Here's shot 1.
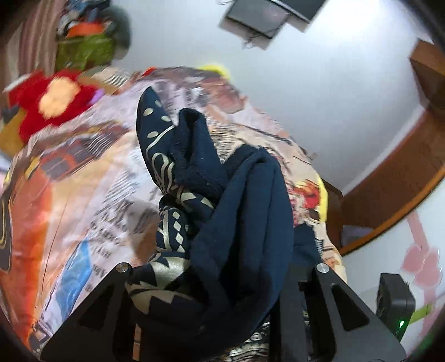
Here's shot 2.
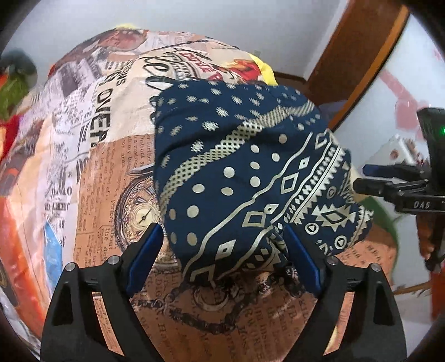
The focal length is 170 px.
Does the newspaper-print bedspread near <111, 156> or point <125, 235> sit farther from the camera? the newspaper-print bedspread near <111, 156>
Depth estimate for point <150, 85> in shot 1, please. 0.465 metres
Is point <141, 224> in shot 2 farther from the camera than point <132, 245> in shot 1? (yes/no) no
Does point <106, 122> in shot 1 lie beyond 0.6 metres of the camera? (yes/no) no
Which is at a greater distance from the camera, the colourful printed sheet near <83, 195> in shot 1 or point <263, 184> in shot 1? the colourful printed sheet near <83, 195> in shot 1
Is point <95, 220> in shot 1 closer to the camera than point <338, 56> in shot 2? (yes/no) yes
